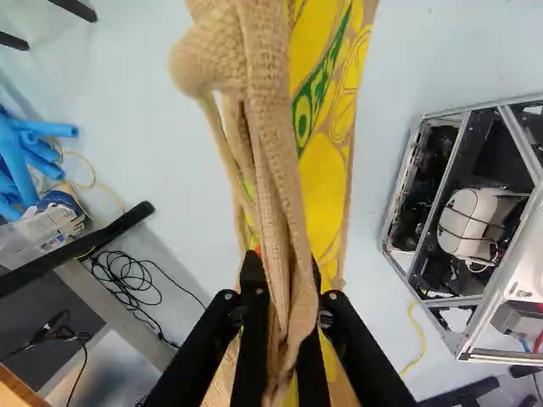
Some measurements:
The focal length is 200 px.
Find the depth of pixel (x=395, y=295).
Around 103.5 cm
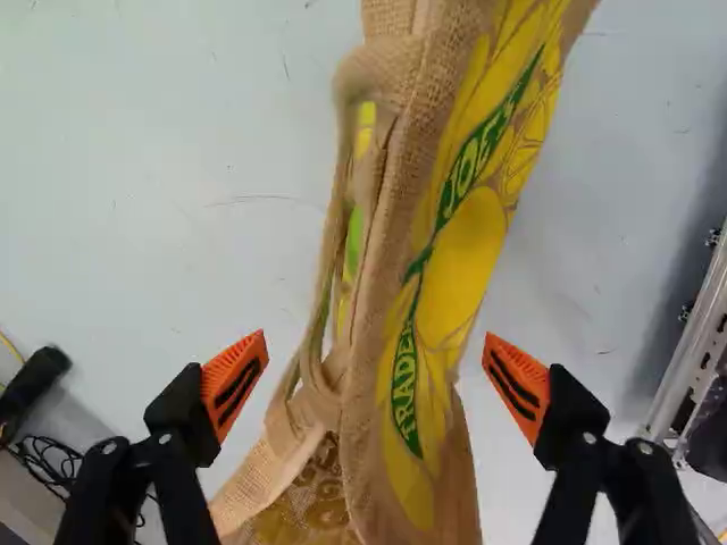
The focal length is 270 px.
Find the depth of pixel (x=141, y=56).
Around 35.8 cm
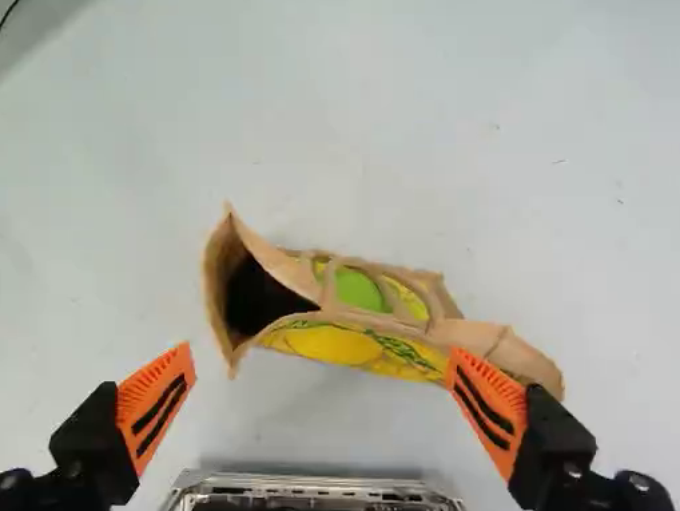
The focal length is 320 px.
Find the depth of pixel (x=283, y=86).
Around 69.9 cm
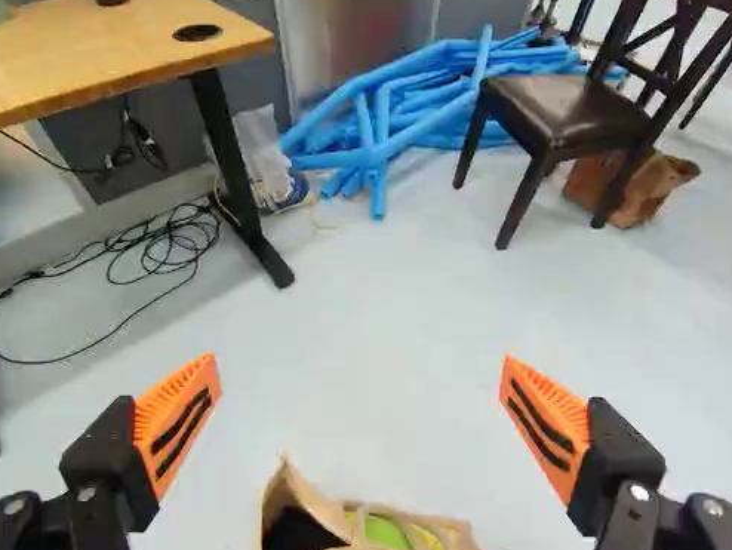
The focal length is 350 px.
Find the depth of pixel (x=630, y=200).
Around 136.8 cm
